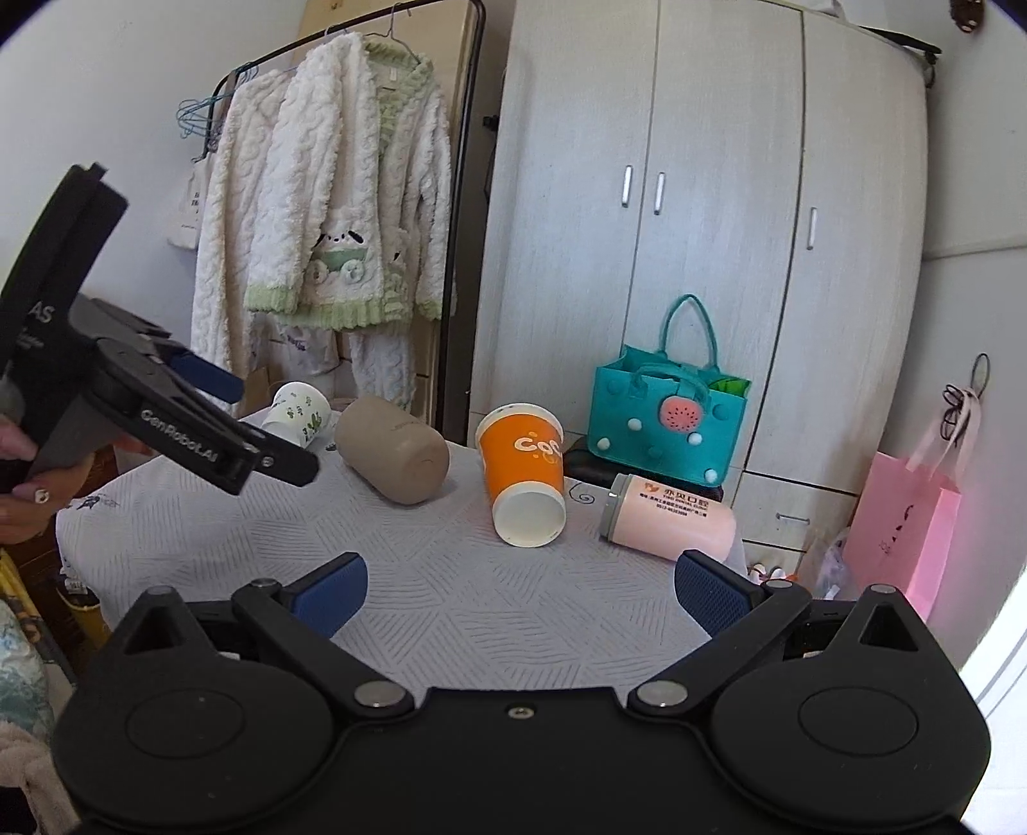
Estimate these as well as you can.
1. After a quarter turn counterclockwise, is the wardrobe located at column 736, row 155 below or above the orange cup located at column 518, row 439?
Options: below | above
above
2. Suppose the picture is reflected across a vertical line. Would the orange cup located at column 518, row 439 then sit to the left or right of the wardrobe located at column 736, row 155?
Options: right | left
right
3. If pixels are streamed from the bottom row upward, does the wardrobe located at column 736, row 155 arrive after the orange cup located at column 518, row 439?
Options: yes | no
yes
